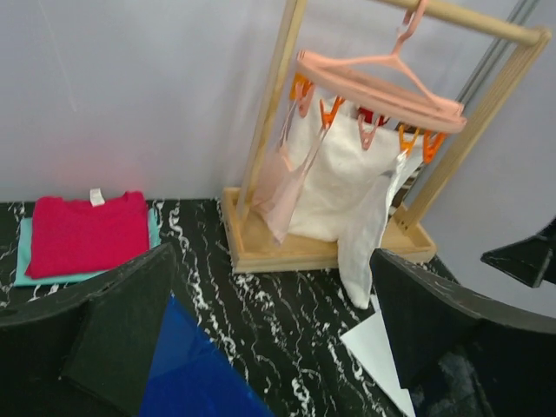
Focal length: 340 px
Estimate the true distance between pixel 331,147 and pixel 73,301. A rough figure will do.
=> approximately 54 cm
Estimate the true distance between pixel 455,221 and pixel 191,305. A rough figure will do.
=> approximately 77 cm
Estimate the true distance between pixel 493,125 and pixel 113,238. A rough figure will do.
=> approximately 95 cm
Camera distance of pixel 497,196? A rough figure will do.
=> approximately 87 cm
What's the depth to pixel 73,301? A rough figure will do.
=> approximately 8 cm
